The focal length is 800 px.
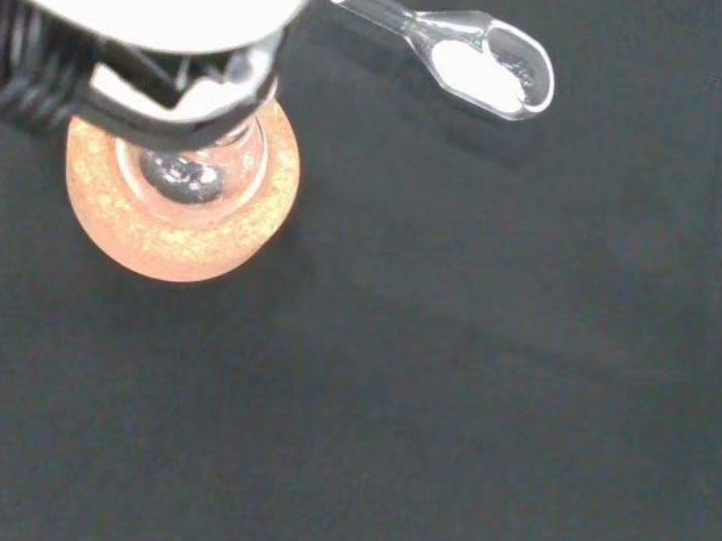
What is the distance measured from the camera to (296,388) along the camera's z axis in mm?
306

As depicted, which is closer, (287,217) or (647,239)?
(287,217)

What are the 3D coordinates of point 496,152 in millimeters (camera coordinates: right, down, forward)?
(61, -53, 361)

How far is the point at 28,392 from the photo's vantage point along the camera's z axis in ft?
0.894

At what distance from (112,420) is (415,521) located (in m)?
0.120

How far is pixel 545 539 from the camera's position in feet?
1.081

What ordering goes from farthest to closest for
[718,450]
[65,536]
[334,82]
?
[718,450] > [334,82] > [65,536]

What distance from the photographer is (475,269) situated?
0.344 metres

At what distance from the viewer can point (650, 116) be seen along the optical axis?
0.397 meters

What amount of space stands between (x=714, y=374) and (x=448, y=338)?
0.455 ft

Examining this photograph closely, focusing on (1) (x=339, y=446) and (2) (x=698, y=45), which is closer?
(1) (x=339, y=446)

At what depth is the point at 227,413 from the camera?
0.965 feet

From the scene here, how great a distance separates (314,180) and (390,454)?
0.113 metres

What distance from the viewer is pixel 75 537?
268mm

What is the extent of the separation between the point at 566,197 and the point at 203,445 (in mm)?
196

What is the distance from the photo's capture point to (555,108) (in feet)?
1.240

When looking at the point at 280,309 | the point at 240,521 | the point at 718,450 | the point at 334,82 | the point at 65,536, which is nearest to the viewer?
the point at 65,536

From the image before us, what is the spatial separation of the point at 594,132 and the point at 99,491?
0.874 ft

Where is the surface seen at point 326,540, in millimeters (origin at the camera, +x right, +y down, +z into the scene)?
(-13, 100, 297)

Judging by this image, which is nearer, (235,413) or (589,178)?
(235,413)

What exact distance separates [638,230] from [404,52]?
13.7 cm

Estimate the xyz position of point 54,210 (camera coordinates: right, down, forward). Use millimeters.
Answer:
(-108, -21, 288)

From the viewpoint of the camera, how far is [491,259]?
0.349 meters
